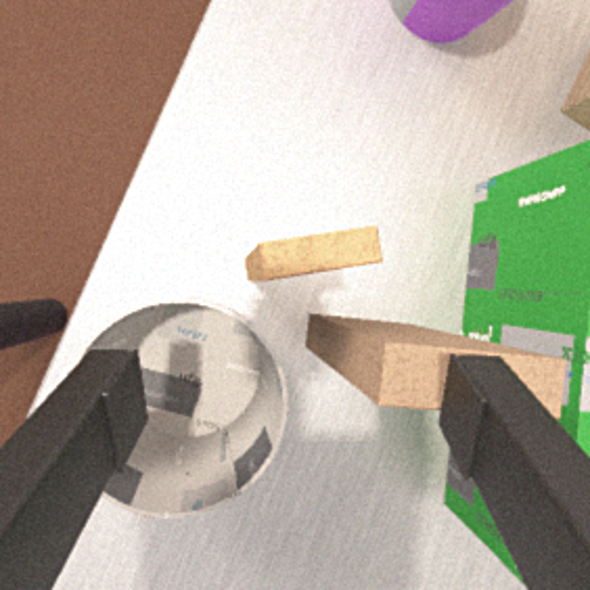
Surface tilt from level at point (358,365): 90 degrees
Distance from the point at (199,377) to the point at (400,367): 0.113 meters
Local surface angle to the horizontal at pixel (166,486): 88 degrees
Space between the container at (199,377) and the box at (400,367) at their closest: 0.020 meters
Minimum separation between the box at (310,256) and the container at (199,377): 0.013 meters
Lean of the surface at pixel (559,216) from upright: 0 degrees
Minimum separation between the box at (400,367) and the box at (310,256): 0.021 meters
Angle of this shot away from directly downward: 10 degrees
